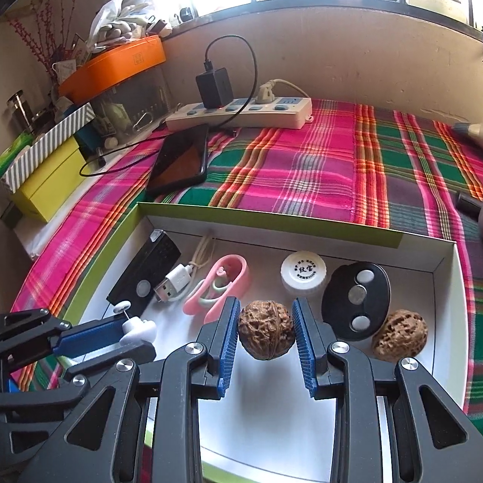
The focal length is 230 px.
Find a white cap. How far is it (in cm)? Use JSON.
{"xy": [303, 272], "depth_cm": 13.1}
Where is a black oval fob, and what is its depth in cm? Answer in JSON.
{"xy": [356, 294], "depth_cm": 11.5}
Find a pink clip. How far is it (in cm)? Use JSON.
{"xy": [224, 283], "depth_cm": 14.3}
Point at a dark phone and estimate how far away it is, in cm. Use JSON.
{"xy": [181, 158], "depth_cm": 26.3}
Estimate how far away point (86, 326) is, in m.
0.102
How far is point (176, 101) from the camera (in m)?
0.469
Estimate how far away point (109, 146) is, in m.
0.399
